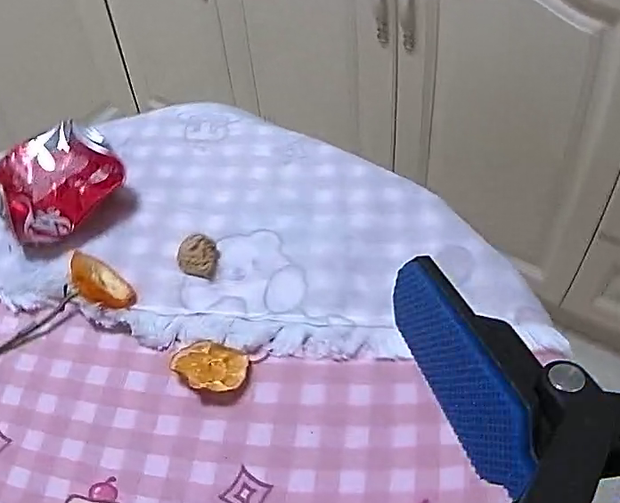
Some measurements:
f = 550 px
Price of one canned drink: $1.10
<question>Straight-line distance, the white fringed cloth at pixel (314, 221) to the spot at pixel (493, 393)? Reply in plain English.</question>
<answer>I'd say 0.282 m.</answer>
<question>Say whether the spot at pixel (204, 89) sits closer to the lens than the spot at pixel (493, 393) does.</question>
<answer>no</answer>
<question>Out of the white fringed cloth at pixel (314, 221) and the spot at pixel (225, 32), which is closer in? Reply in plain English.</question>
<answer>The white fringed cloth at pixel (314, 221) is nearer the lens.</answer>
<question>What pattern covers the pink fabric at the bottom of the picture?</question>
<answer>Pink and white checks (gingham)</answer>
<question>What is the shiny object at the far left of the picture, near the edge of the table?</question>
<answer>A crushed red drink can</answer>
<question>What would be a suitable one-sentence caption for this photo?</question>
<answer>A crumpled can, pieces of orange peel and a small brown lump lie on a cloth-covered table in front of pale cabinets.</answer>
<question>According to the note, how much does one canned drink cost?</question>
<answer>$1.10</answer>
